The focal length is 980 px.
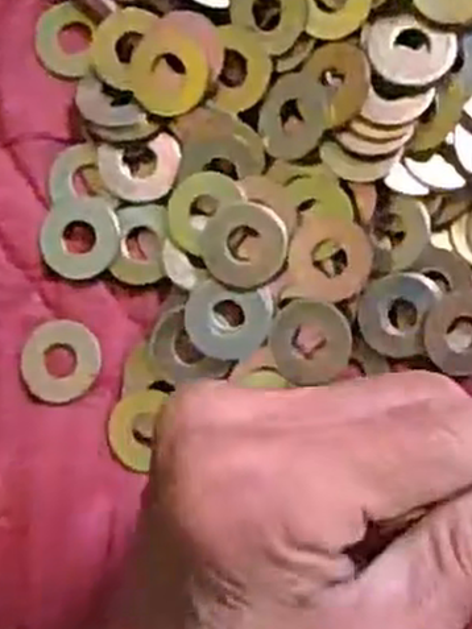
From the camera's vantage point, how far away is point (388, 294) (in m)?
0.29

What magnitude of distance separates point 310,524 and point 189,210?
0.14m

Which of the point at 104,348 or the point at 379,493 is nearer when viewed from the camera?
the point at 379,493

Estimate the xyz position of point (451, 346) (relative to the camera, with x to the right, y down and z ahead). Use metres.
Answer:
(0.064, 0.009, 0.289)

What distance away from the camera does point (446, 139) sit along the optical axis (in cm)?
28.1

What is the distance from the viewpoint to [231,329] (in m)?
0.29

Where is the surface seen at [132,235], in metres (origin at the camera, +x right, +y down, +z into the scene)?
(-0.031, -0.024, 0.304)

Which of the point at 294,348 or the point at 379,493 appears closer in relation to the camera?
the point at 379,493

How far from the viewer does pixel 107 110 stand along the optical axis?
0.30 metres

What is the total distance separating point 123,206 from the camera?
30.3 cm

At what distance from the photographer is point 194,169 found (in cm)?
29.8

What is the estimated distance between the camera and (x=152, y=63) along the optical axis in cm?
29.9

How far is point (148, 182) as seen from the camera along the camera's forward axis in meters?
0.30

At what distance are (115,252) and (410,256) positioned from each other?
8.9 cm

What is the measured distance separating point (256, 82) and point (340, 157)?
0.04m

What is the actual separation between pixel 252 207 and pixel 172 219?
0.03m

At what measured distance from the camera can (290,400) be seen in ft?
0.67

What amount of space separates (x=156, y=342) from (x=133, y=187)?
0.05 meters

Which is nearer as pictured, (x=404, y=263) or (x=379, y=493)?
(x=379, y=493)

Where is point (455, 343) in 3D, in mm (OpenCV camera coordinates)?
(66, 9, 290)

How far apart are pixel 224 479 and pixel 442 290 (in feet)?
0.44
